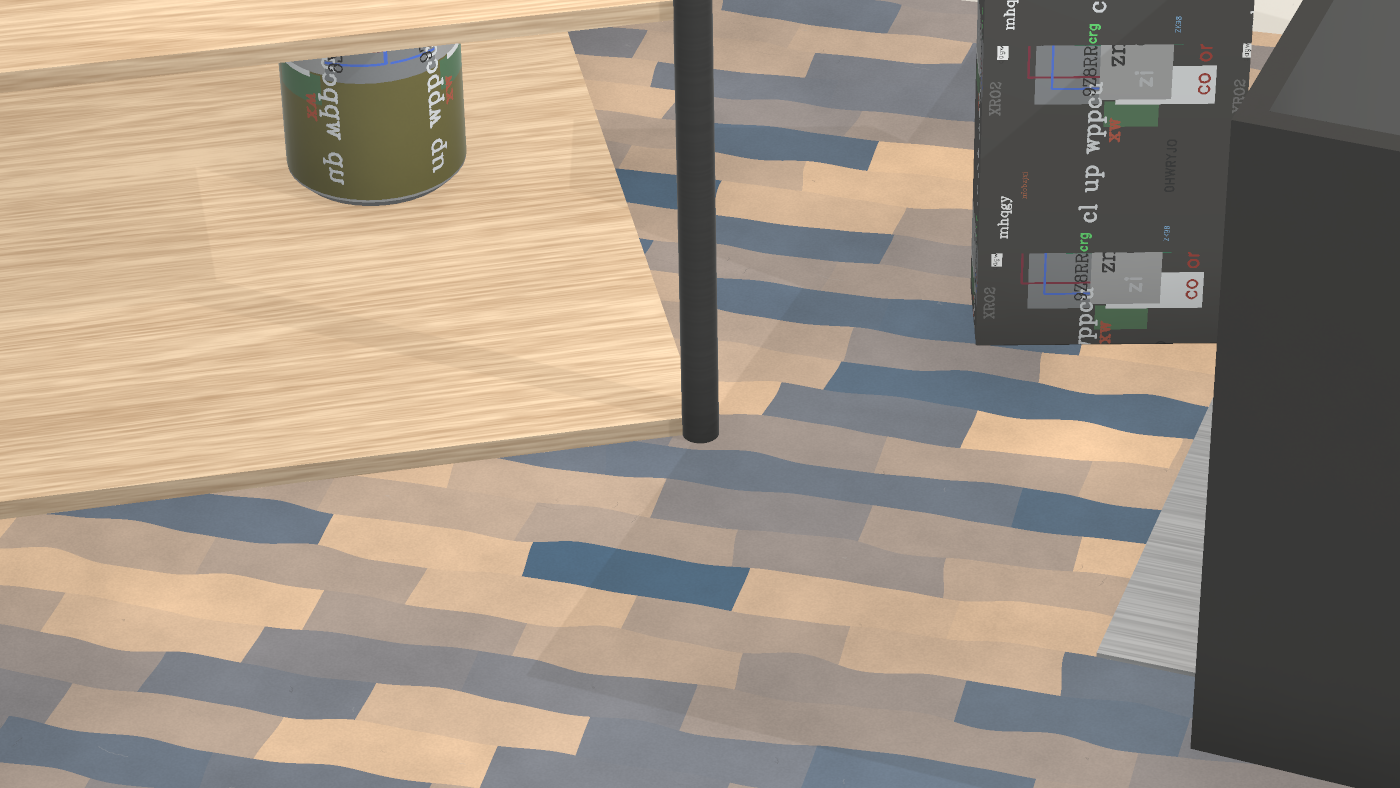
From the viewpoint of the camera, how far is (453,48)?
1.498m

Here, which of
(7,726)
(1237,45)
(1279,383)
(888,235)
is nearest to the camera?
(1279,383)

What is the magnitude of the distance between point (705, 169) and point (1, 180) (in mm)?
323

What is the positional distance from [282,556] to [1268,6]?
70.5 centimetres

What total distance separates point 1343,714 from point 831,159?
39.3 cm

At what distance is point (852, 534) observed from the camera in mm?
1354

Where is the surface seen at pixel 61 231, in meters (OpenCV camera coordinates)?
(-0.230, -0.059, 1.503)

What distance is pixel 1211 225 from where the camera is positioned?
1.416m

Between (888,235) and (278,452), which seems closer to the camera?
(278,452)

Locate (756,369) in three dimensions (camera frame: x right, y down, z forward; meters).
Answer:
(0.019, -0.008, 1.435)

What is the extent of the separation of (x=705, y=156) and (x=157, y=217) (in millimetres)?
263

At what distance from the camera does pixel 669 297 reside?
1.473 meters

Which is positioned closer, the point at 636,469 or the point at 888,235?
the point at 636,469

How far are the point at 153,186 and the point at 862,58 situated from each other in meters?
0.281

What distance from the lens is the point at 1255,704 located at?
1.242m

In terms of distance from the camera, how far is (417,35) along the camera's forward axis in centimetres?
129.9

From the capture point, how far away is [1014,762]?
125.7 cm

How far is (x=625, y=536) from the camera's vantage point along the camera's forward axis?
1.355 m

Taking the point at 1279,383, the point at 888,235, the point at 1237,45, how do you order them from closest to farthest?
the point at 1279,383 → the point at 1237,45 → the point at 888,235

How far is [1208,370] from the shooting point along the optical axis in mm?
1430

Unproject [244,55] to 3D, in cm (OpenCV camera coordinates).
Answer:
(-14.1, -10.5, 129.1)

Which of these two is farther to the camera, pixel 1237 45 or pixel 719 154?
pixel 719 154

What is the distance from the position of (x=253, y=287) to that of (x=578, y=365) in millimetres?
127
